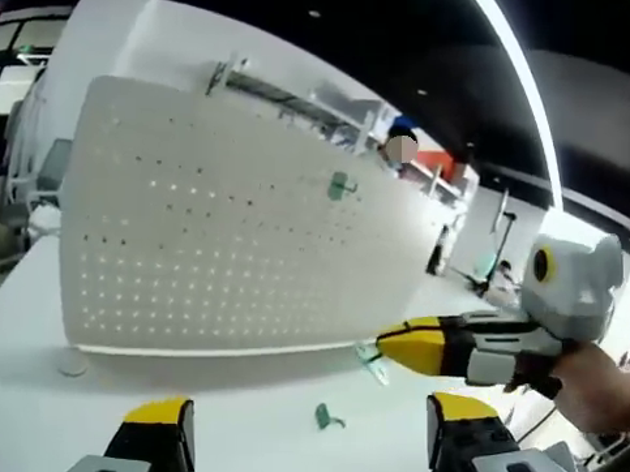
(1) What distance is pixel (107, 159) from the camera at?
A: 4.7 inches
B: 9.5 inches
C: 19.4 inches
Solution: B
(2) How far into the scene is pixel (468, 144), counting from the camera?
A: 150.7 inches
B: 294.5 inches
C: 575.7 inches
D: 77.1 inches
Solution: A
(3) Which is further into the scene, pixel (361, 136) or pixel (264, 357)?
A: pixel (264, 357)
B: pixel (361, 136)
Solution: B
